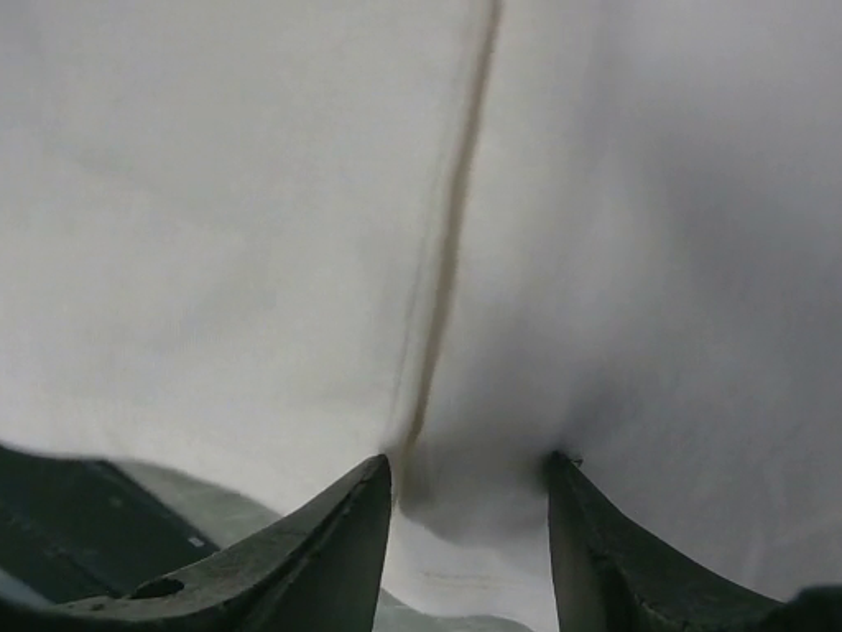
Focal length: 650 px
Can you see if the cloth at (676, 242) is left of the fingertips? Yes or no?

no

How far ahead, along the approach direction, is the cloth at (676, 242) from the gripper fingers?

About 0.9 centimeters.

